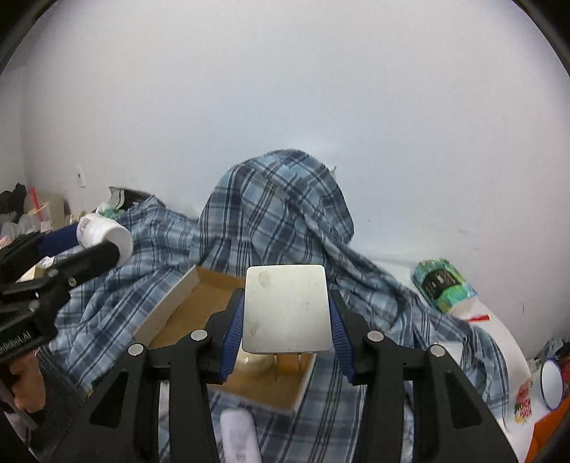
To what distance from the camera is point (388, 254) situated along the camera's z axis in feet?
1.594

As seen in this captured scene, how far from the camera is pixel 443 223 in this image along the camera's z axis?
411mm

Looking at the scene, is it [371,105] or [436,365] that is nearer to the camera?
[436,365]

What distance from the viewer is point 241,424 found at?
6.99 inches

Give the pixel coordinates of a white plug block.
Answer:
[285,306]

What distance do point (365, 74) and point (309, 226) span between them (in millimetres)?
316

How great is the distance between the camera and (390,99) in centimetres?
32.0

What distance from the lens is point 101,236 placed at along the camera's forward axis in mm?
101

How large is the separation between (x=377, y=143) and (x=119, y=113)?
2.384 feet

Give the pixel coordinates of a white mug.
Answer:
(550, 385)

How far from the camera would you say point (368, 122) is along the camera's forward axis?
1.174 feet

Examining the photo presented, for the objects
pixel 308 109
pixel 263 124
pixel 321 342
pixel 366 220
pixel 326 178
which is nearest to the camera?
pixel 321 342

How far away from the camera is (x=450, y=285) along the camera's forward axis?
327 millimetres

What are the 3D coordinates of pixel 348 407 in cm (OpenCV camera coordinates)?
(8.1, 21.1, 20.3)

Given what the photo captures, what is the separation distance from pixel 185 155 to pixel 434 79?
23.38 inches

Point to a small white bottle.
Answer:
[239,438]

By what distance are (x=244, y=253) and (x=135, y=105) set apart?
542 mm

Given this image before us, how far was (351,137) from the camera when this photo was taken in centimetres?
38.3

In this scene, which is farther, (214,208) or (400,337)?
(214,208)

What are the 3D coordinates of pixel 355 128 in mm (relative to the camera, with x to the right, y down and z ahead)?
(138, -212, 371)
